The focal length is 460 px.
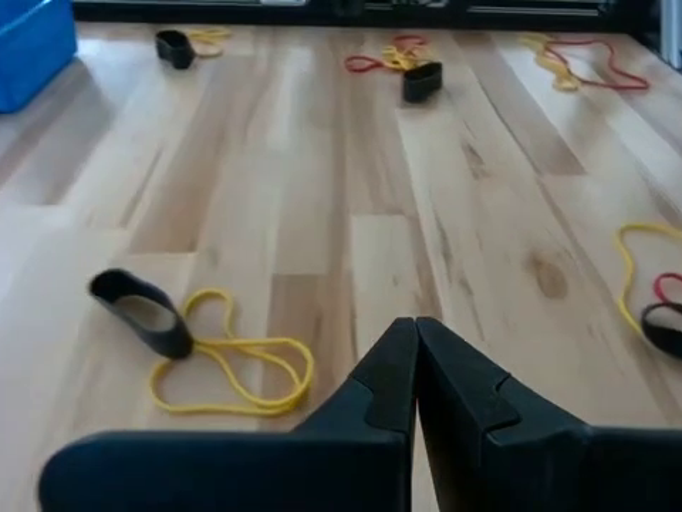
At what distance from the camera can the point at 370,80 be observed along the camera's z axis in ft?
1.412

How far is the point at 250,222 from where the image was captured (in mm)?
284

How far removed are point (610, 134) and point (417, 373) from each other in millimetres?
375

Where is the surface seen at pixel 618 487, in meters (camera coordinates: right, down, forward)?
(0.022, 0.018, 0.034)

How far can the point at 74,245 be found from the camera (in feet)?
0.887

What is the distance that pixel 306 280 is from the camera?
0.817 feet

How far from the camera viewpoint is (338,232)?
0.277 meters

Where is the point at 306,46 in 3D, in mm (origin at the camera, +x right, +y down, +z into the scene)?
(-36, -220, 488)

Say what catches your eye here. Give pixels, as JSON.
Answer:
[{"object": "black band", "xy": [139, 309]}, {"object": "yellow band", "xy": [233, 371]}]

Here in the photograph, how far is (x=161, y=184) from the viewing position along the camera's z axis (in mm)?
313

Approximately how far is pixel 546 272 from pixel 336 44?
0.357m

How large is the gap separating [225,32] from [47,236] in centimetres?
33.6

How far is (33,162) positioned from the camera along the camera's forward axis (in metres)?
0.330

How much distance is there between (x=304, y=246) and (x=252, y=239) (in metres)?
0.031

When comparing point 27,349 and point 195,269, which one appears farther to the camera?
point 195,269

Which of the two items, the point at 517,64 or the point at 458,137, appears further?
the point at 517,64

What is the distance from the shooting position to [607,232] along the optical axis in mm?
276

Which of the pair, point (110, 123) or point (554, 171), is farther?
point (110, 123)
